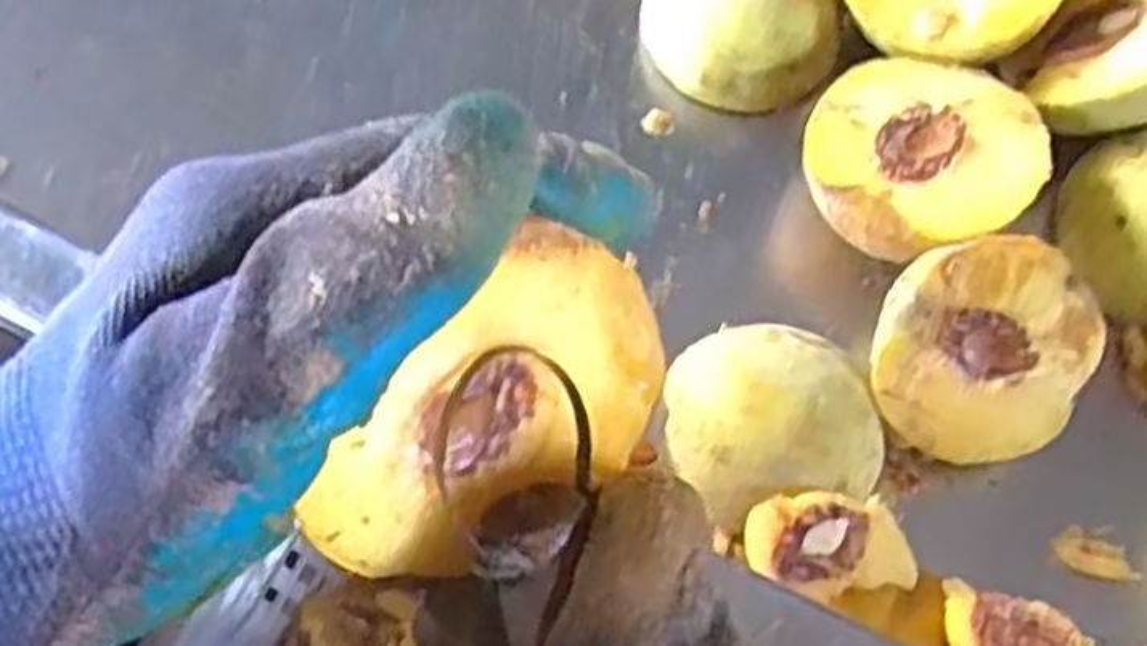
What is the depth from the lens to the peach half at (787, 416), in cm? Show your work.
Edge pixels: (664, 429), (882, 429)
Physical size parallel to the image plane ≈ 6.3 cm
Apparent size = 882 - 664 = 218 px
Focal length ≈ 1170 px
Depth = focal length × physical size / apparent size = 1170 × 6.3 / 218 = 33.8 cm
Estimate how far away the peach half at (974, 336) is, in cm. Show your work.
Edge pixels: (869, 352), (1104, 352)
Physical size parallel to the image plane ≈ 6.8 cm
Apparent size = 1104 - 869 = 235 px
Depth = focal length × physical size / apparent size = 1170 × 6.8 / 235 = 33.9 cm
